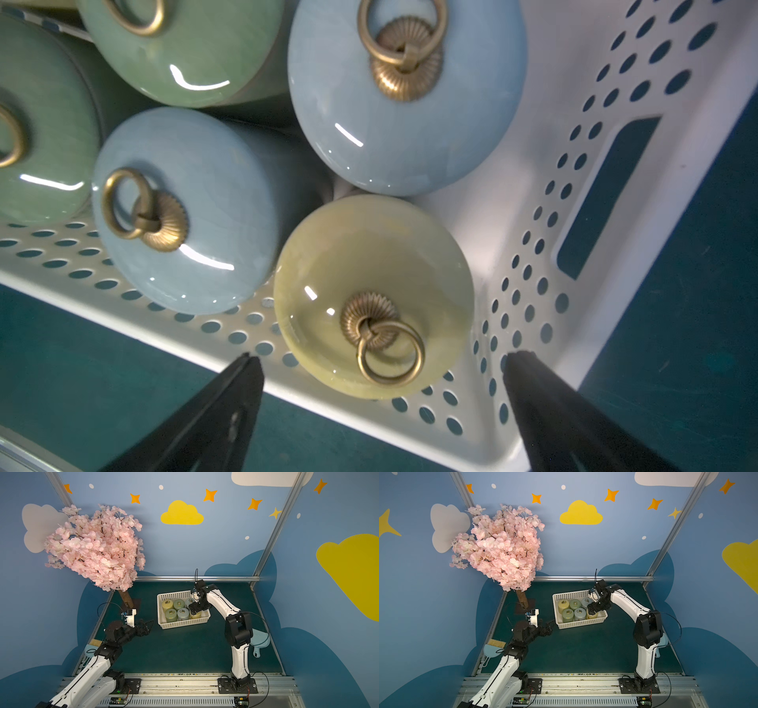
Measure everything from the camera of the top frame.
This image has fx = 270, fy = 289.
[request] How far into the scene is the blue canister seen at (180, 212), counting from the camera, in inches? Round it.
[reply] Approx. 4 in
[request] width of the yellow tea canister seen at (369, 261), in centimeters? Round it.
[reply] Approx. 8 cm
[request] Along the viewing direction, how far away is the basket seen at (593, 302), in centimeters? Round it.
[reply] Approx. 11 cm
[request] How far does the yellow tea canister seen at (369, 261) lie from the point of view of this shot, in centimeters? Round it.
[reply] Approx. 10 cm
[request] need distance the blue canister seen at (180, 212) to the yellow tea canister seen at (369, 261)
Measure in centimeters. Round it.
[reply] Approx. 7 cm
